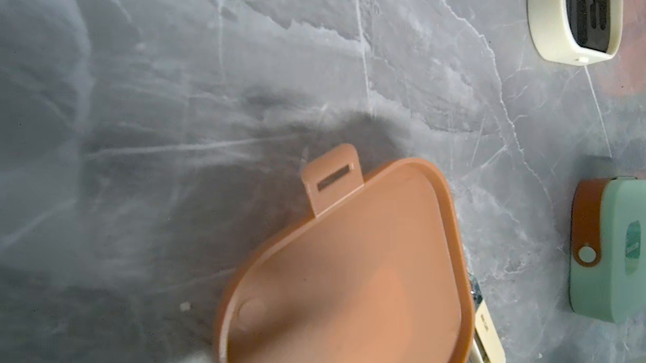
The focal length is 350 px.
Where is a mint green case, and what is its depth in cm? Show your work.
Location: (610, 286)
Edges: (608, 321), (615, 179)
Apparent size = sqrt((615 - 608)**2 + (321 - 179)**2) = 142 px
Actual size ~ 10.2 cm
Depth = focal length * actual size / apparent size = 350 * 10.2 / 142 = 25.1 cm
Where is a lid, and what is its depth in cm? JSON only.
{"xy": [343, 330], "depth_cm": 13.0}
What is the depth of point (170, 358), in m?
0.107
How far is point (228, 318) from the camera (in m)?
0.103
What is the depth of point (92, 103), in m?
0.092
